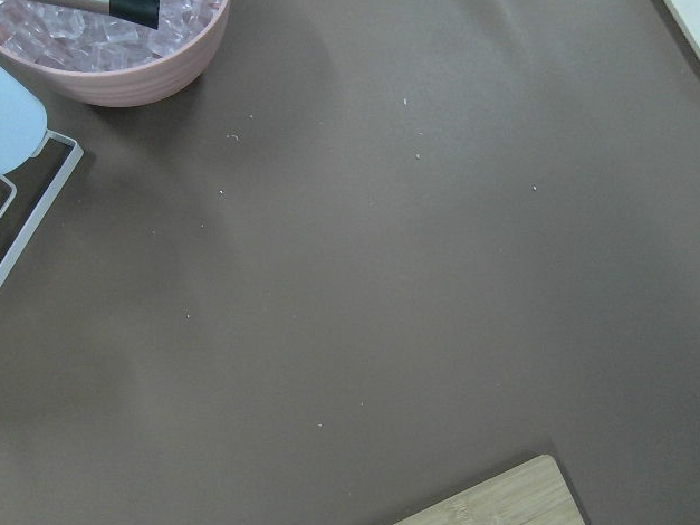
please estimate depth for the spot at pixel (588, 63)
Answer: I'd say 55.1 cm.
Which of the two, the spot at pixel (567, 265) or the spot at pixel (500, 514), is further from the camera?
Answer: The spot at pixel (567, 265) is more distant.
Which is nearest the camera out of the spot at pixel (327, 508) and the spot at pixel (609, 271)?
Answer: That's the spot at pixel (327, 508).
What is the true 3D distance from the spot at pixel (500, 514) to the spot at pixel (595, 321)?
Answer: Roughly 18.5 cm.
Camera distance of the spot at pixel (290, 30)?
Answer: That's 51.9 cm.
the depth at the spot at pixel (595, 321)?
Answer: The depth is 45.3 cm.
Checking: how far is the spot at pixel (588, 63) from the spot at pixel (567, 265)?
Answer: Approximately 23.7 cm.
